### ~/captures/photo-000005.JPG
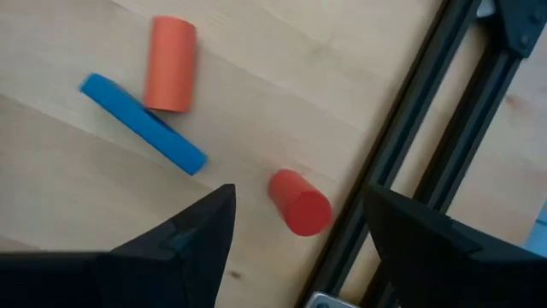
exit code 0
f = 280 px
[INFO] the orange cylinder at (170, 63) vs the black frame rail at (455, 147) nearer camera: The orange cylinder.
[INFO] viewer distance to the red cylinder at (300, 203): 17 cm.
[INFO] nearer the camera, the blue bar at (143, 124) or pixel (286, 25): The blue bar at (143, 124).
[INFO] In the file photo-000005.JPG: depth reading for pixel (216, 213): 8 cm.
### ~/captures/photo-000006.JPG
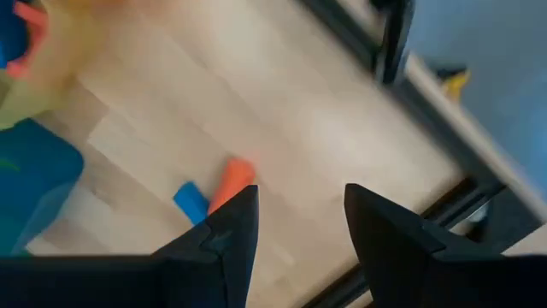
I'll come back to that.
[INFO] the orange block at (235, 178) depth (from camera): 26 cm.
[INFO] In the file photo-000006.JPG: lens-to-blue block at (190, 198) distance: 28 cm.
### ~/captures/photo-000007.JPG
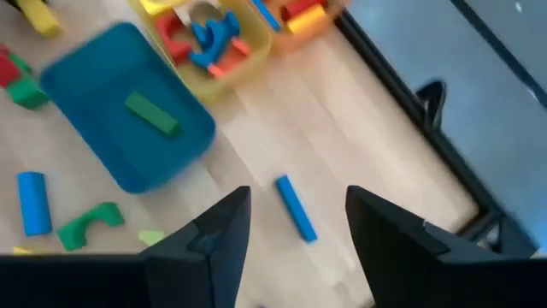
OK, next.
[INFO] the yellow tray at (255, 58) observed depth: 35 cm.
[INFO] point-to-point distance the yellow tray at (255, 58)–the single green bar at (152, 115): 15 cm.
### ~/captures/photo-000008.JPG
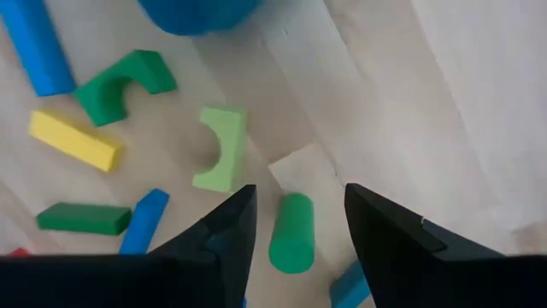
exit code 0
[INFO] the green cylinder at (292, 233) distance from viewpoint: 18 cm.
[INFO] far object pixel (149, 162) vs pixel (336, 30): Pixel (149, 162).
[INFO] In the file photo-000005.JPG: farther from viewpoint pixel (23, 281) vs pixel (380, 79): Pixel (380, 79).
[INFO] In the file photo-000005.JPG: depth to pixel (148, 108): 19 cm.
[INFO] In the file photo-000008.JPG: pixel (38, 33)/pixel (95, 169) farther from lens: Pixel (95, 169).
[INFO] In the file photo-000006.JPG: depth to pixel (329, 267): 32 cm.
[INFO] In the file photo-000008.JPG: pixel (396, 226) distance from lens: 7 cm.
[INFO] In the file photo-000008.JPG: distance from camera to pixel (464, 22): 18 cm.
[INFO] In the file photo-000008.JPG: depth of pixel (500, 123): 19 cm.
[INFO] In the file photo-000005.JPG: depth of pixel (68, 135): 20 cm.
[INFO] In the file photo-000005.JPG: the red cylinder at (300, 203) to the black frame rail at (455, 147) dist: 15 cm.
